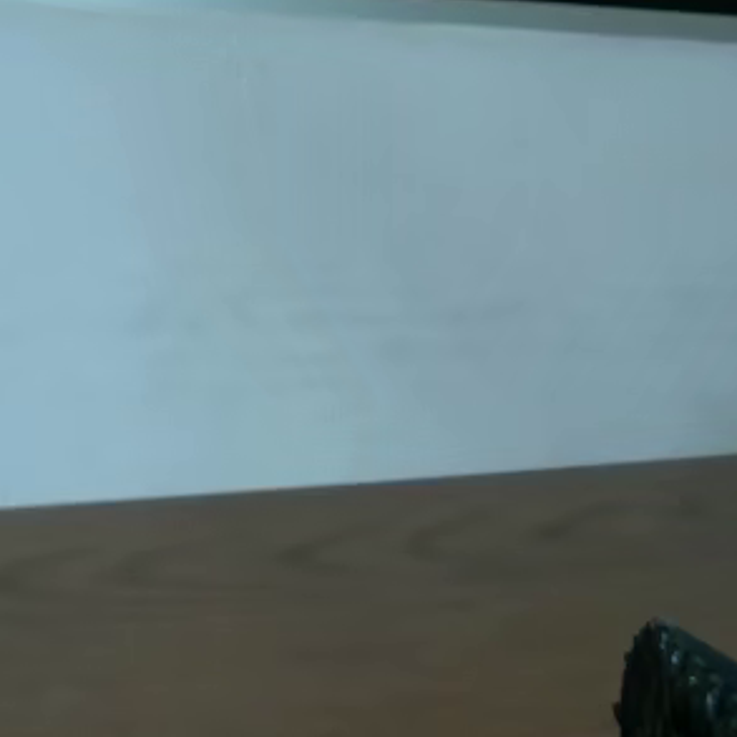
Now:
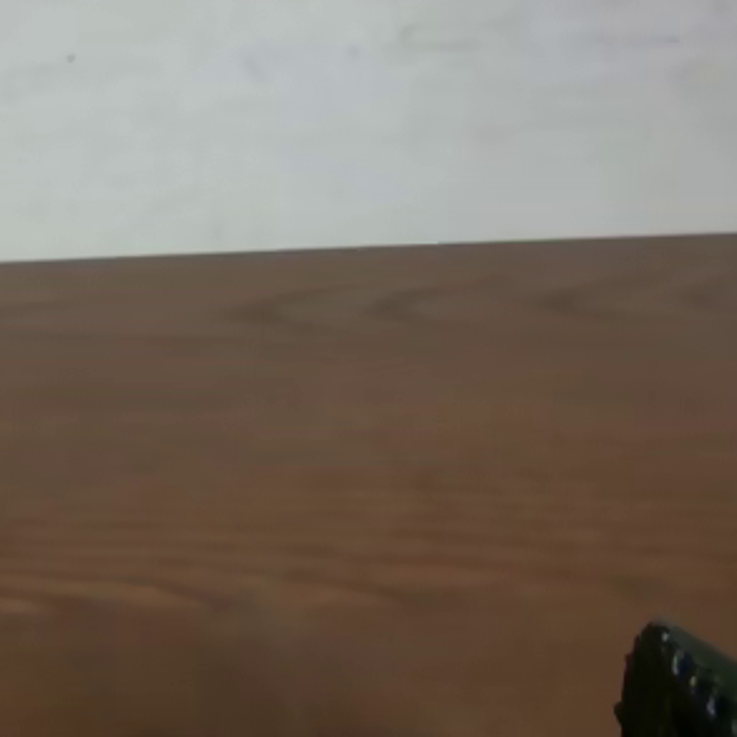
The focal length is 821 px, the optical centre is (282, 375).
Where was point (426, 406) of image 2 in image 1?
[160, 683]
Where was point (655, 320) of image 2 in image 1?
[375, 576]
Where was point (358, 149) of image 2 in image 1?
[107, 413]
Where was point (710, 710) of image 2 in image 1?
on the gripper
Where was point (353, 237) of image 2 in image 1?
[104, 493]
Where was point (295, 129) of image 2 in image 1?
[45, 395]
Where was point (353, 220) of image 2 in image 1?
[103, 477]
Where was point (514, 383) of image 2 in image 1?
[246, 652]
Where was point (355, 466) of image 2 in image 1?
out of view
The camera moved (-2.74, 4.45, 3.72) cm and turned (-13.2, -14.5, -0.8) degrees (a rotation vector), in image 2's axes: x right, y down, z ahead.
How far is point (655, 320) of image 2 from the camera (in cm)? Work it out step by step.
Same point in image 1: (375, 576)
Lens distortion: small
With the camera's turn undone = (375, 576) rotated by (13.2, 14.5, 0.8) degrees = (589, 391)
Parallax in y = 391 - 320 = 71 px
Pixels from centre = 391 - 375 = 16 px
Depth = (focal length · move down - pixels from centre · move ahead) / parallax = (821 · 4.45 - 16 · 3.72) / 71 = (3653.45 - 59.52) / 71 = 3593.93 / 71 = 50.6 cm
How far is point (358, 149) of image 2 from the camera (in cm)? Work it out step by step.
Same point in image 1: (107, 413)
Lens distortion: small
With the camera's turn undone = (107, 413) rotated by (13.2, 14.5, 0.8) degrees = (318, 221)
Parallax in y = 221 - 149 = 72 px
Pixels from centre = 221 - 375 = -154 px
Depth = (focal length · move down - pixels from centre · move ahead) / parallax = (821 · 4.45 - (-154) · 3.72) / 72 = (3653.45 - (-572.88)) / 72 = 4226.33 / 72 = 58.7 cm
